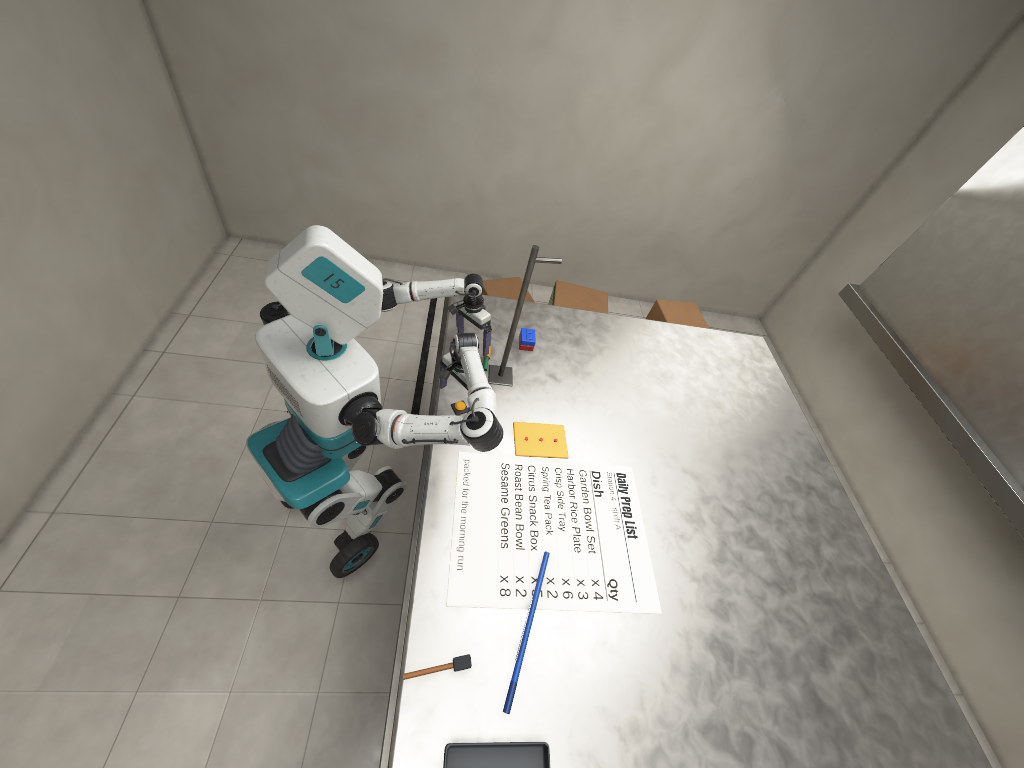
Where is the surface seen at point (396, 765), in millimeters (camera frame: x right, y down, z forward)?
(-235, 776, 867)

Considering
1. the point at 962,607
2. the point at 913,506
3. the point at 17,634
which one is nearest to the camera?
the point at 17,634

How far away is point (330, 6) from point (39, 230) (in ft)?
5.26

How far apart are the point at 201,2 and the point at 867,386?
4165mm

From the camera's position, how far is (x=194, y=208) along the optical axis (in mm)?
2605

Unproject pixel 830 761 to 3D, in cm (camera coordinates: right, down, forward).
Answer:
(76.1, 90.2, 101.9)

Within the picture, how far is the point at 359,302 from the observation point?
101.5 centimetres

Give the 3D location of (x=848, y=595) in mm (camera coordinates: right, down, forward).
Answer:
(1022, 642, 1295)

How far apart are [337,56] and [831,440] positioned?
3.73 metres

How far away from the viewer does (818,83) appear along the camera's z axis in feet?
7.58

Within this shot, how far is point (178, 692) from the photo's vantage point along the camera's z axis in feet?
4.91

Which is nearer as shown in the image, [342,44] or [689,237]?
[342,44]

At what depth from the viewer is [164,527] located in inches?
71.01

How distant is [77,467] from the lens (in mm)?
1882

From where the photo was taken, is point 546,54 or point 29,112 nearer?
point 29,112

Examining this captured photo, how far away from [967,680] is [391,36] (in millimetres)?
4176

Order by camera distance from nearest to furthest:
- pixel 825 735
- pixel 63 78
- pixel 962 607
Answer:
pixel 825 735
pixel 63 78
pixel 962 607

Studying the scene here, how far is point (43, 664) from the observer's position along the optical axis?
58.00 inches

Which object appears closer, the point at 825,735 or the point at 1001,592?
the point at 825,735

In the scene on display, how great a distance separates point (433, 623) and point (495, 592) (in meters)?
0.17

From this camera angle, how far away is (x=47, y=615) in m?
1.55

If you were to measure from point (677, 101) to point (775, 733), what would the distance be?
2779 millimetres

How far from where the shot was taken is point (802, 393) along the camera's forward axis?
3.12 m
